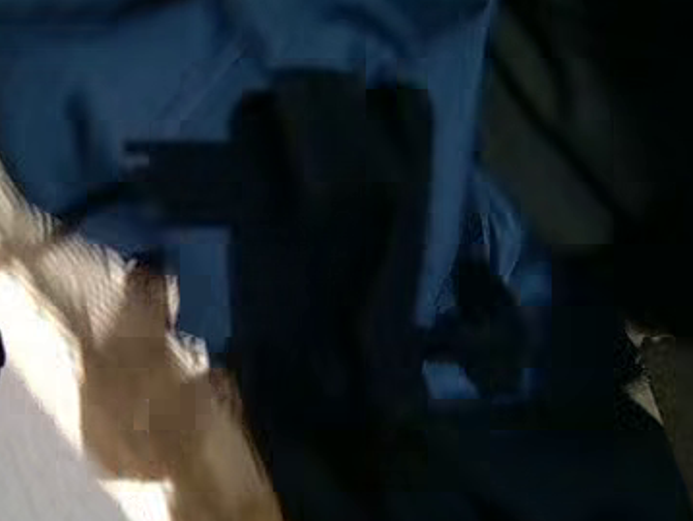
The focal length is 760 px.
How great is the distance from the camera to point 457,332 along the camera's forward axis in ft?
0.742

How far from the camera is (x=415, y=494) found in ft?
0.737

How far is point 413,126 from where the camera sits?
21.5 cm

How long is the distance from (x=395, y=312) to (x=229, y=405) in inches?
2.60

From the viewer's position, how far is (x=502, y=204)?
0.781 ft

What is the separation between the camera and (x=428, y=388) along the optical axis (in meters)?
0.222

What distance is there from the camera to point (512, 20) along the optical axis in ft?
0.772

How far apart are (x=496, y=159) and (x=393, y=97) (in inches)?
1.69

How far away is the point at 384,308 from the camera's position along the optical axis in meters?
0.216

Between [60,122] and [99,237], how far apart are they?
0.037m

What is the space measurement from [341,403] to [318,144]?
74 mm

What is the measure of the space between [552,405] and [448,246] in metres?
0.058

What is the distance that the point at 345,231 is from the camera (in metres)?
0.216

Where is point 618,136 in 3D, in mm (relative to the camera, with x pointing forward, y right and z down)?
(236, 79, -36)

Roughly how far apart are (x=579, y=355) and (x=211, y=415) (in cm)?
11.3

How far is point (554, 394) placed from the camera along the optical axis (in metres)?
0.232

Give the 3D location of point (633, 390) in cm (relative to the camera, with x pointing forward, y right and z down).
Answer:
(23.6, 8.4, 3.8)

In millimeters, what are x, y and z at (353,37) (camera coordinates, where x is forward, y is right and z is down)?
(225, 2, -65)
